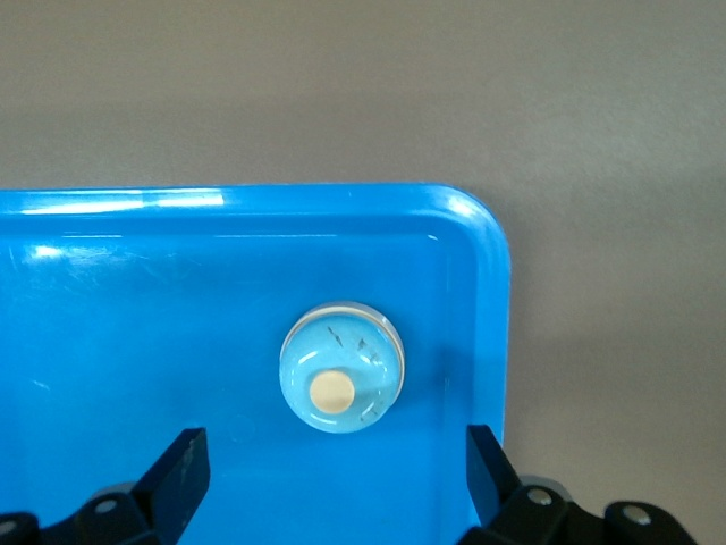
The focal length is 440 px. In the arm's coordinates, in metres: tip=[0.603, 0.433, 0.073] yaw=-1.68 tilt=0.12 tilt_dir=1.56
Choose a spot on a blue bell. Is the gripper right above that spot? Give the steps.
Blue bell: at (342, 366)
Spot straight below the gripper: (348, 402)
Gap right in the image ≈ -0.003 m
Gap up in the image ≈ 0.016 m
Image right, in the arm's axes = (cos(yaw), sin(yaw)) = (cos(-1.68), sin(-1.68)) = (-0.109, -0.994)
Image up, in the arm's axes = (-sin(yaw), cos(yaw)) = (0.994, -0.109)
Move = gap right × image right + gap up × image up = -0.003 × (-0.109, -0.994) + 0.016 × (0.994, -0.109) = (0.016, 0.001) m
New position = tip + move = (0.603, 0.433) + (0.016, 0.001) = (0.619, 0.434) m
Distance to move = √(0.016² + 0.001²) = 0.016 m
Lined up (within 0.02 m)? 0.016 < 0.02, so yes
